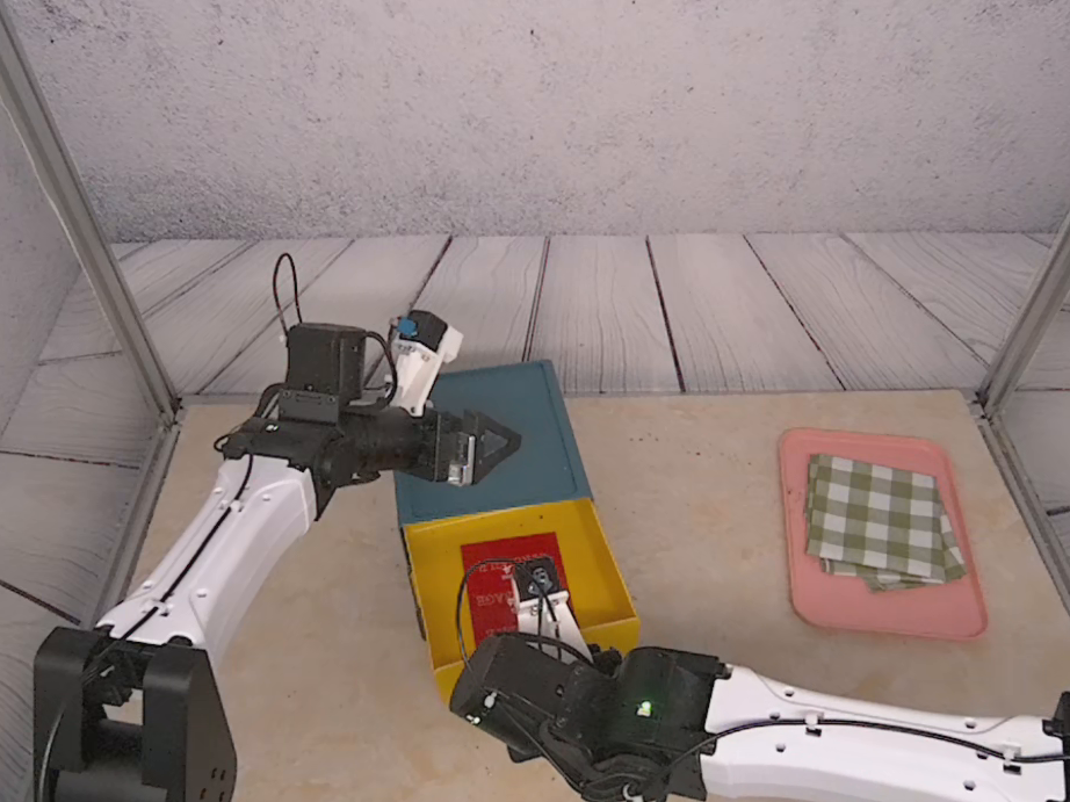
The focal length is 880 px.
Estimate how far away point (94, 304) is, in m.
1.106
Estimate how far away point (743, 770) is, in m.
0.481
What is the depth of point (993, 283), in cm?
113.6
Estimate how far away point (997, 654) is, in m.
0.982
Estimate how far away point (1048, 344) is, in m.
1.160
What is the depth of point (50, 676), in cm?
47.4
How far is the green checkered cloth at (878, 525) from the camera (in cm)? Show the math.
Endpoints: (802, 514), (955, 536)
True size ≈ 18.3 cm
Size in pixels = √((955 - 802)² + (536 - 514)²) = 155 px
Distance from the camera = focal length · true size / size in pixels = 880 · 18.3 / 155 = 103.9 cm
